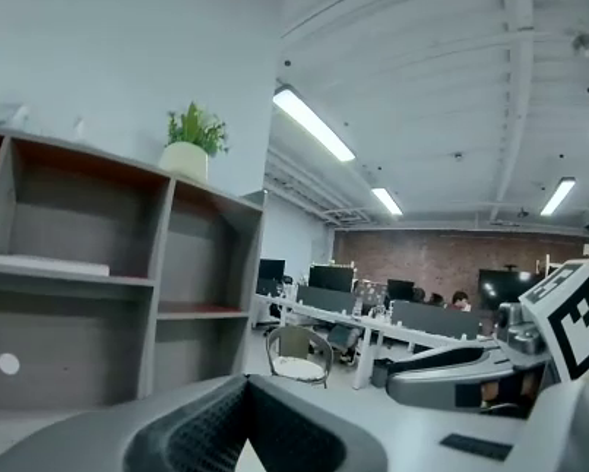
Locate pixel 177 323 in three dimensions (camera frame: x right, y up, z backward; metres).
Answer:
(-0.292, -0.222, -0.476)

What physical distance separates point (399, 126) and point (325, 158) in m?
1.124

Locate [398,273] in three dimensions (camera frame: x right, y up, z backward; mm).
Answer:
(2338, -791, -4879)

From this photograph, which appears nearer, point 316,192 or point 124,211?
point 124,211

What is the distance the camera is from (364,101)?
84.14 inches

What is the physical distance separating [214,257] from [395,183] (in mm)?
3847

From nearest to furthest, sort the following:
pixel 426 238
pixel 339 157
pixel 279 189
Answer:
pixel 339 157
pixel 279 189
pixel 426 238

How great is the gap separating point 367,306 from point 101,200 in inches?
101.46

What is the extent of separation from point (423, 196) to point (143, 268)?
460.1 cm

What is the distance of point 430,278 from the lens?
4.479m

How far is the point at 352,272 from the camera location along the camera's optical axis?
100.10 inches

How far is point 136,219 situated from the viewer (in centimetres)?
41.1

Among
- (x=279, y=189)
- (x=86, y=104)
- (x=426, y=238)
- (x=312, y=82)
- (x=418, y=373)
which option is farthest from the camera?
(x=426, y=238)

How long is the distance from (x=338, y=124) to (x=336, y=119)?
0.104m

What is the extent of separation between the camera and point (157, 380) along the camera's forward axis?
0.409 meters

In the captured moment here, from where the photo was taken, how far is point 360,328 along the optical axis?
9.467ft

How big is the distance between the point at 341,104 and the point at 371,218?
350.4cm

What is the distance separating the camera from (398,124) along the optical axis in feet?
7.872

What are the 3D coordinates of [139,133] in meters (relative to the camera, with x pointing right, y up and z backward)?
(-0.347, 0.258, -0.424)

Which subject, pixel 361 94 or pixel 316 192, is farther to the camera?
pixel 316 192

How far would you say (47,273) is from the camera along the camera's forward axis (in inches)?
7.69

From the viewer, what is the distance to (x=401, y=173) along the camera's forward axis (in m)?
3.405

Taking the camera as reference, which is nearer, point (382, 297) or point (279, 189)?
point (382, 297)
